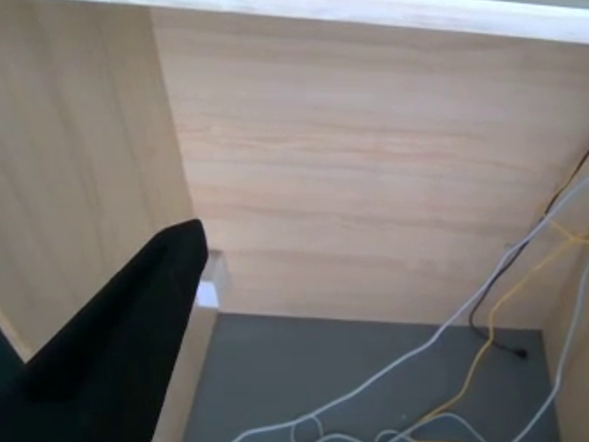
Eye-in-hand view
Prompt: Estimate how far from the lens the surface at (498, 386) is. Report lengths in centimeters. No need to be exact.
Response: approximately 121 centimeters

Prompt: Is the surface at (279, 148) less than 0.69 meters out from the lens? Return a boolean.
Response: false

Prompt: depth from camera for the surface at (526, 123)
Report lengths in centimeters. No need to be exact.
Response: approximately 93 centimeters

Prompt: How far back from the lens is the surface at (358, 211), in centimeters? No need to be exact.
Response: approximately 113 centimeters

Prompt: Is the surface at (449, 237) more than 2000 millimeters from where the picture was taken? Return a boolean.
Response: false

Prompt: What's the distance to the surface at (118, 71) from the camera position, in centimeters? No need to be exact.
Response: approximately 83 centimeters

